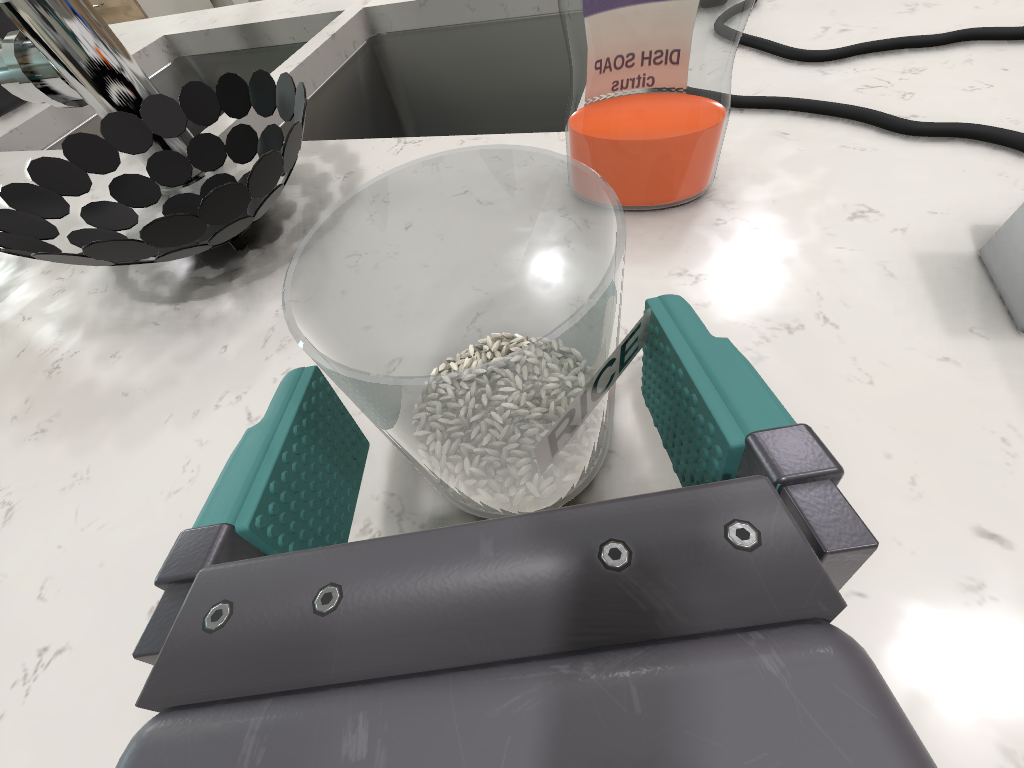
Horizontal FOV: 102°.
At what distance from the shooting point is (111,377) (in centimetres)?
24.7

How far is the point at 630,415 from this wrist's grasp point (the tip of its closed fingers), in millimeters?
75

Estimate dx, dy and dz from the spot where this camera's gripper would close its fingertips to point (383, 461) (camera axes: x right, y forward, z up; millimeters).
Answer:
(-50, 54, -36)

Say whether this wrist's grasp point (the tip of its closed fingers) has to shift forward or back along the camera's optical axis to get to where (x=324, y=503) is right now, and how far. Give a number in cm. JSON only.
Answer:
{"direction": "back", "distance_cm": 1.9}

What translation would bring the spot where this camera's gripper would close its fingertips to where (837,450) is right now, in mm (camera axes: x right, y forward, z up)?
(128, 25, -26)

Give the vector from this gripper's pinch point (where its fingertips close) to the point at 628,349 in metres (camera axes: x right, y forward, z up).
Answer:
(0.038, -0.020, 0.008)

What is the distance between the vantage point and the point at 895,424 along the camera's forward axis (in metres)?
0.157

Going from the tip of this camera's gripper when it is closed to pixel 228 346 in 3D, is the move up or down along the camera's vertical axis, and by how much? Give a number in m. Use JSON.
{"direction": "up", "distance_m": 0.021}

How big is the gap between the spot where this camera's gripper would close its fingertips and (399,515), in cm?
7.8

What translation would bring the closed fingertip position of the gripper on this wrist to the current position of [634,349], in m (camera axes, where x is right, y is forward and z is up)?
(0.041, -0.016, 0.008)

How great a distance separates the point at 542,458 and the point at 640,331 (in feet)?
0.143

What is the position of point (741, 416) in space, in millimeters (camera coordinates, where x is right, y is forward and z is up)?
(44, 80, -6)

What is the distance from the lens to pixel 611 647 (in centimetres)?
5.3

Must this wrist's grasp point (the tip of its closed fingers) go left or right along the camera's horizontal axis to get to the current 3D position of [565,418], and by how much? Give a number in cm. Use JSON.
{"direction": "right", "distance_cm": 1.9}

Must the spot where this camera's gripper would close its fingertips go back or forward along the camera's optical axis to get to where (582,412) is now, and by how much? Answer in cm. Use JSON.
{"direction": "back", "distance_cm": 2.5}

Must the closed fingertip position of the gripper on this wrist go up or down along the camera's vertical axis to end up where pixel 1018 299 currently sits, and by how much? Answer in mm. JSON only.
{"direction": "up", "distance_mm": 33}

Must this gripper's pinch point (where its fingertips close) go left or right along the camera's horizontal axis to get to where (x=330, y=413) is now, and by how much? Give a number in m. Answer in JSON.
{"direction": "left", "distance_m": 0.047}

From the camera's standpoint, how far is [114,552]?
18.3 cm
